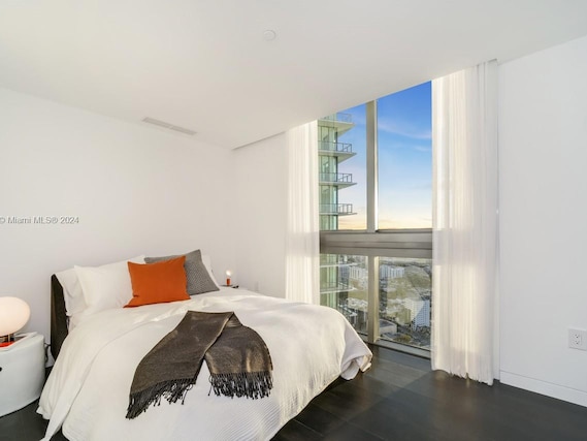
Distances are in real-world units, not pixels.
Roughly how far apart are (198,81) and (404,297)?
9.23 feet

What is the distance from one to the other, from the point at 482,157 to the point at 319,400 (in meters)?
2.20

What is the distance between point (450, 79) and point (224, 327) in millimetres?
2646

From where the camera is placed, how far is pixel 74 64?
2.17m

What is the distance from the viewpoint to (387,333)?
10.6ft

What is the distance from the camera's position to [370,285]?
10.6 ft

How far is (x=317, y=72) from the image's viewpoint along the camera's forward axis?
2.41 m

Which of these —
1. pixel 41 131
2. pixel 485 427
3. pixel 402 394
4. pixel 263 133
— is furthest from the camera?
pixel 263 133

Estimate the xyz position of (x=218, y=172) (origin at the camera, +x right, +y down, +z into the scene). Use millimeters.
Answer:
(-1067, -669, 4203)

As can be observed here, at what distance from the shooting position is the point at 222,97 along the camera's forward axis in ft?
9.09

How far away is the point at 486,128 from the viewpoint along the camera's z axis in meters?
2.44

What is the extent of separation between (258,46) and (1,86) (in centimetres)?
225

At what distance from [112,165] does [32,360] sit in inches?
74.9

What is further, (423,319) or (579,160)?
(423,319)

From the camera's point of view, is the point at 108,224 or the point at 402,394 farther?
the point at 108,224

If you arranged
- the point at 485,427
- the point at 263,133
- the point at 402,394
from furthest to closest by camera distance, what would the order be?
the point at 263,133 > the point at 402,394 > the point at 485,427

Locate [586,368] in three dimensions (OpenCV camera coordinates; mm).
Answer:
(1939, 979, 2088)

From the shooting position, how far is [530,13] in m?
1.85

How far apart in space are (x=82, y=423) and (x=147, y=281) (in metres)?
1.24

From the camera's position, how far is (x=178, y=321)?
6.58 feet

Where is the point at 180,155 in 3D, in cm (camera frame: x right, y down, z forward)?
(-144, -82, 374)

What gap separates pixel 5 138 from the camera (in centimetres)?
245
